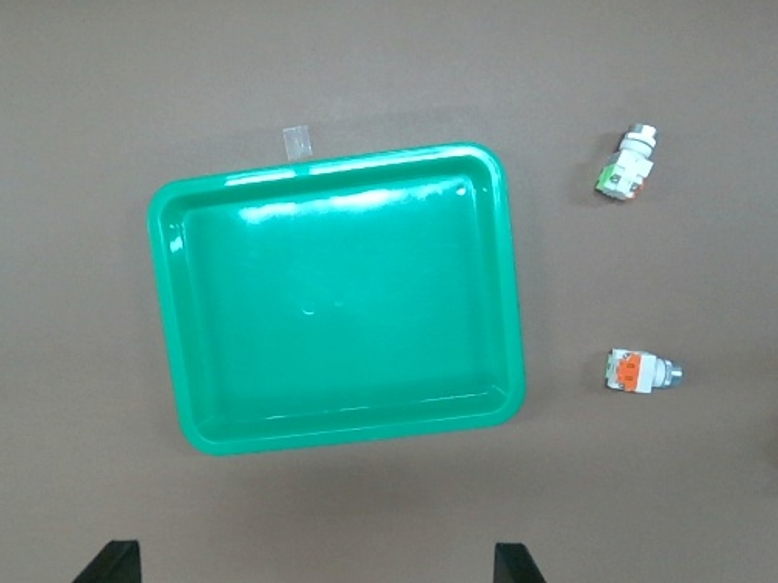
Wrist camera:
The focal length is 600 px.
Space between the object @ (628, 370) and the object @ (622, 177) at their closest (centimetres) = 14.1
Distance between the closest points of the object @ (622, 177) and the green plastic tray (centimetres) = 8.8
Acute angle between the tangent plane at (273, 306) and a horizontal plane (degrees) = 1
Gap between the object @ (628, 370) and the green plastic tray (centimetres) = 8.5
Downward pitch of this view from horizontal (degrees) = 85
